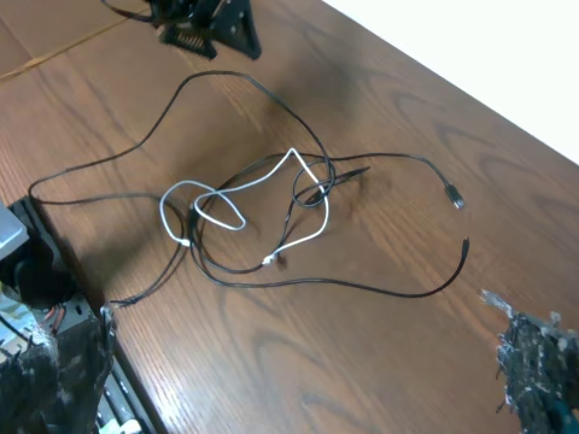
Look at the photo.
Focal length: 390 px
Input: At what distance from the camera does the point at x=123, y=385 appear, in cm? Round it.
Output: roughly 52 cm
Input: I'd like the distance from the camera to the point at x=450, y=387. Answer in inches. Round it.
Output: roughly 19 in
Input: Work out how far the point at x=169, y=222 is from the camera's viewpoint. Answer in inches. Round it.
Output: roughly 26 in
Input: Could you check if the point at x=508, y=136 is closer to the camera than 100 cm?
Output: yes
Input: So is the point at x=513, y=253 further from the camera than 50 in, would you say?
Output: no
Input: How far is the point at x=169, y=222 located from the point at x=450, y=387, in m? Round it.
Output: roughly 0.48 m
